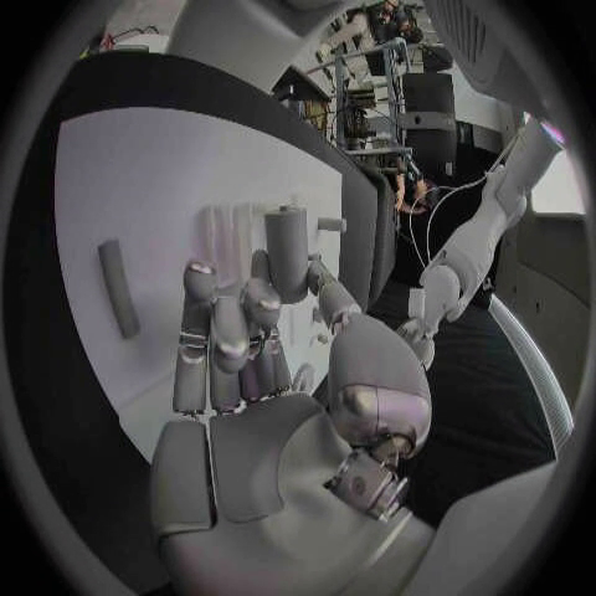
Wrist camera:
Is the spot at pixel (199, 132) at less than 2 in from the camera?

no

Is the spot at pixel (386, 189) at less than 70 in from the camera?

yes

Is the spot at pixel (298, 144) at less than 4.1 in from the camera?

no

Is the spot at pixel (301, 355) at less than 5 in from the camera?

no

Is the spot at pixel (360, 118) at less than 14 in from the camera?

no

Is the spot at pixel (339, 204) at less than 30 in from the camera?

yes

